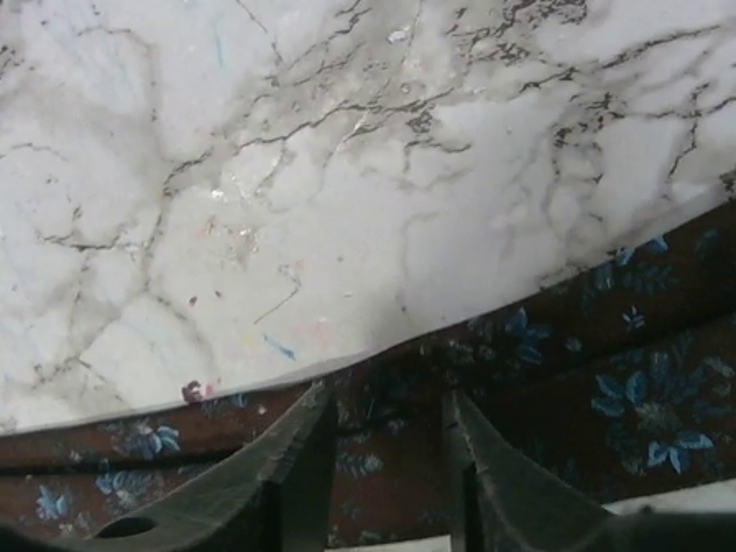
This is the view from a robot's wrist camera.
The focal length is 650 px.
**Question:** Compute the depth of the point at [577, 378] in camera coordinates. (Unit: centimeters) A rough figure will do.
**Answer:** About 14 cm.

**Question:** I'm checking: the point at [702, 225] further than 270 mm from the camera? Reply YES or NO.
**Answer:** NO.

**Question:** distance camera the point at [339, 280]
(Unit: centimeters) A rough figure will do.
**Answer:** About 16 cm.

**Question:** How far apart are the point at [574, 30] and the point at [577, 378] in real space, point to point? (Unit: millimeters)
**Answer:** About 72 mm.

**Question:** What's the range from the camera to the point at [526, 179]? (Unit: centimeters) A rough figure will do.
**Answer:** About 13 cm.

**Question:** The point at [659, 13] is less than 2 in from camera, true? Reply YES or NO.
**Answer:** NO.

